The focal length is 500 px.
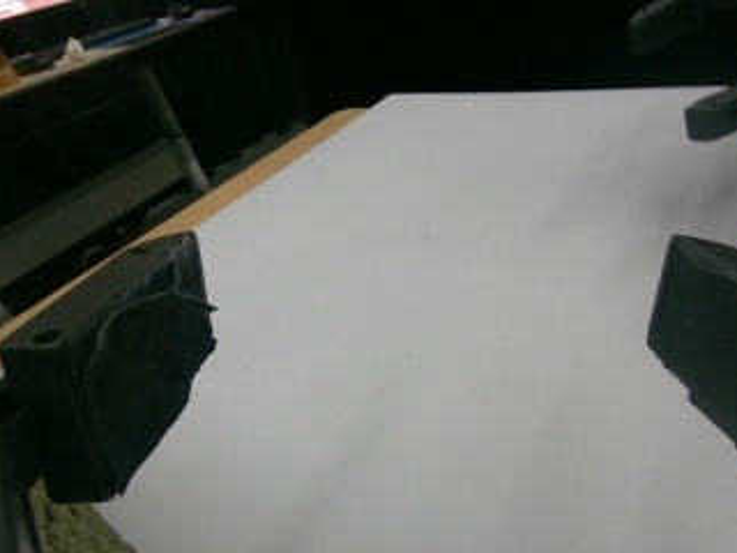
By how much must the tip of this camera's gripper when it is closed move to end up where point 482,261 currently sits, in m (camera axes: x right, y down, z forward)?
(0.061, -0.012, 0.221)

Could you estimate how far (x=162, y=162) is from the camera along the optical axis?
1848mm

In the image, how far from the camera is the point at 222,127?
2495mm

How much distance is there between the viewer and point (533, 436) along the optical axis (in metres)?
0.219

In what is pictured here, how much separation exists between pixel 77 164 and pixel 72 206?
0.137 metres

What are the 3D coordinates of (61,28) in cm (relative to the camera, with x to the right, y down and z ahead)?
(-88.0, -71.2, 147.2)

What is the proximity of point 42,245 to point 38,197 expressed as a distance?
0.494 ft

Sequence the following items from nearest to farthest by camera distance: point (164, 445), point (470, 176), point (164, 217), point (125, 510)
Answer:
point (125, 510)
point (164, 445)
point (470, 176)
point (164, 217)

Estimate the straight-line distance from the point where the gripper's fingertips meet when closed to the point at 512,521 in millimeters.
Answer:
131

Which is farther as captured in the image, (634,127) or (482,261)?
(634,127)

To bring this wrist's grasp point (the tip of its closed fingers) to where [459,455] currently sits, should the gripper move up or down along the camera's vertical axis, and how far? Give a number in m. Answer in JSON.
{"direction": "down", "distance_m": 0.078}

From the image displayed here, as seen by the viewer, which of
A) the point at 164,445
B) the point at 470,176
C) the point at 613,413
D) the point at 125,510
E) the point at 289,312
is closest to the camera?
the point at 613,413

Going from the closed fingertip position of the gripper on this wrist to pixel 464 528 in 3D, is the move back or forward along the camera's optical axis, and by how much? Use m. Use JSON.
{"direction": "forward", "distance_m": 0.084}

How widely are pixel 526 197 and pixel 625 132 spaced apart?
5.23 inches

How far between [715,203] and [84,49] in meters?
1.499

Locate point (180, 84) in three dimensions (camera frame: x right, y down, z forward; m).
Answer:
(-0.814, -0.838, 2.213)

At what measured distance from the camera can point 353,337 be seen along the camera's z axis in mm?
303

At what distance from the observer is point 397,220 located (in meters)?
0.405

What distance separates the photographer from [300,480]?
23.3cm

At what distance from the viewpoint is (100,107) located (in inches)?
65.34

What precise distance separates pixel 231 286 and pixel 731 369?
13.75 inches

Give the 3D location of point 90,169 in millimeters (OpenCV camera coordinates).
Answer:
(-917, -355, 1697)

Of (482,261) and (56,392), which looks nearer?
(56,392)

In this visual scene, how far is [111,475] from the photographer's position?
0.070m

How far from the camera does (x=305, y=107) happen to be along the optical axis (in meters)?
1.592

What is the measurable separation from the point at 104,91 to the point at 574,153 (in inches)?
66.46

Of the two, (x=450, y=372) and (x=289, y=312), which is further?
(x=289, y=312)
